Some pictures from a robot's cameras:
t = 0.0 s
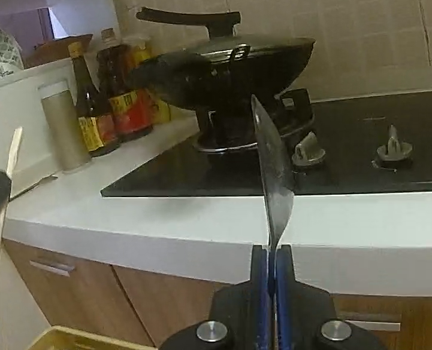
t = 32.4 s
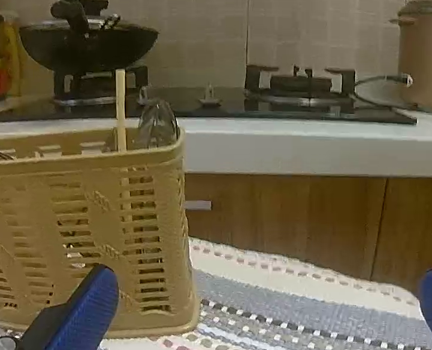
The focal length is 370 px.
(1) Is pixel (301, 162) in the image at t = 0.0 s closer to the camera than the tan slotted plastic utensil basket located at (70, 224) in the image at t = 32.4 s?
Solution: nope
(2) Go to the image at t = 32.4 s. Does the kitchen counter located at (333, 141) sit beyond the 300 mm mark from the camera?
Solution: yep
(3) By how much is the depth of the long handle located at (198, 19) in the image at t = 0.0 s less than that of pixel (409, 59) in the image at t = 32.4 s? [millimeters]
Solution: 121
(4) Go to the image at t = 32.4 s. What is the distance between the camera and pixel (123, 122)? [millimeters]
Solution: 274
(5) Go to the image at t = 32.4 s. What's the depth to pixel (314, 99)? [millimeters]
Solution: 633
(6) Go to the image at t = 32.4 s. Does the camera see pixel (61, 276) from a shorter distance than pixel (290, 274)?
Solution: yep
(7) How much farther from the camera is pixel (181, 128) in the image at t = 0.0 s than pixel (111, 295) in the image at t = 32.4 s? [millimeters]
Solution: 774
